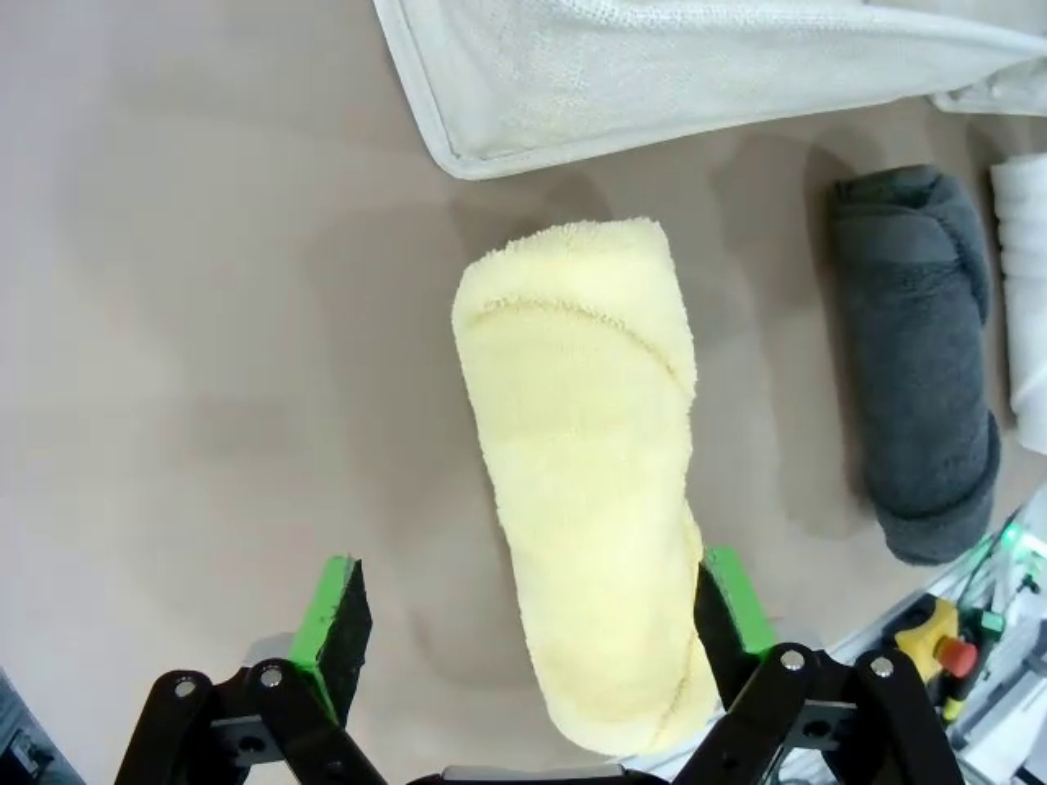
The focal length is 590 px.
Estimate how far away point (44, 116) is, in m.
0.17
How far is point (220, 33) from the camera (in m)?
0.19
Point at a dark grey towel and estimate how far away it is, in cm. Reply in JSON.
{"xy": [907, 228], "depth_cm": 21.0}
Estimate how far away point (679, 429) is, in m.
0.20
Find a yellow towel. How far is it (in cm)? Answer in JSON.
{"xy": [573, 336], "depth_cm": 17.4}
